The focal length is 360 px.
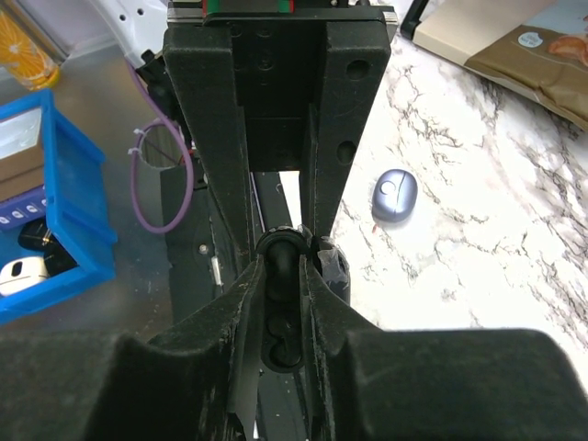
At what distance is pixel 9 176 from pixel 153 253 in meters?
0.185

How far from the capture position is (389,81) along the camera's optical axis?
503 millimetres

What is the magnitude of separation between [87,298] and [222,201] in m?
0.388

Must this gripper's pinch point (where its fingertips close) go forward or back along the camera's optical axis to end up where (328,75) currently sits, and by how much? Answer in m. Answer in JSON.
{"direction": "back", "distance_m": 0.030}

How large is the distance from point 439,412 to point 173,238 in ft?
1.501

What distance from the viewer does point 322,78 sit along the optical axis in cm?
12.5

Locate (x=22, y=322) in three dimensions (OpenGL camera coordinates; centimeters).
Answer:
(-34.1, -12.5, -44.4)

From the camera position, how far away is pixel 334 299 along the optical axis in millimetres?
102

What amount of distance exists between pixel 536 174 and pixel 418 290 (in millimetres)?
198

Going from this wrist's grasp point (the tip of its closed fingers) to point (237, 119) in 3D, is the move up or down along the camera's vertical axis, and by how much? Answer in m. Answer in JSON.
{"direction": "up", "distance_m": 0.056}

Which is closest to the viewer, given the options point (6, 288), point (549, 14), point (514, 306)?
point (514, 306)

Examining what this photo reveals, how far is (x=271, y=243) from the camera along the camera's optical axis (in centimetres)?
15.3

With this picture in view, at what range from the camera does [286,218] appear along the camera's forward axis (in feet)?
1.459

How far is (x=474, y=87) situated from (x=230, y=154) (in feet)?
1.492

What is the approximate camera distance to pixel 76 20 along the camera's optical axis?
2.042 ft

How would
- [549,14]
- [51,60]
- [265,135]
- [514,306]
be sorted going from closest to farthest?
1. [265,135]
2. [514,306]
3. [549,14]
4. [51,60]

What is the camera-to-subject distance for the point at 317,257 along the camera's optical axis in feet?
0.467

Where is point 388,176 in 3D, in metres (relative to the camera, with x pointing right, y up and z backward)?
(0.105, 0.052, -0.414)

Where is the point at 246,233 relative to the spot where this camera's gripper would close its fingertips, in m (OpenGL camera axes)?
(-0.015, 0.015, -0.004)

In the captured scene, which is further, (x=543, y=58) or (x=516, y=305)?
(x=543, y=58)

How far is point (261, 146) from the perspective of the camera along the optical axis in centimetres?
17.9

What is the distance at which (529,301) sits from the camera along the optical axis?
14.22 inches

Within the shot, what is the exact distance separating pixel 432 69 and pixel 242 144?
458 millimetres

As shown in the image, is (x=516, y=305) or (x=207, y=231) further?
(x=207, y=231)

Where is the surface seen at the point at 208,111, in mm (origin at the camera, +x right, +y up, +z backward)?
(-31, 38, -125)

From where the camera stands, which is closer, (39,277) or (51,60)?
(39,277)

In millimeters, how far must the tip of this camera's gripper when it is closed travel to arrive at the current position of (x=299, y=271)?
13
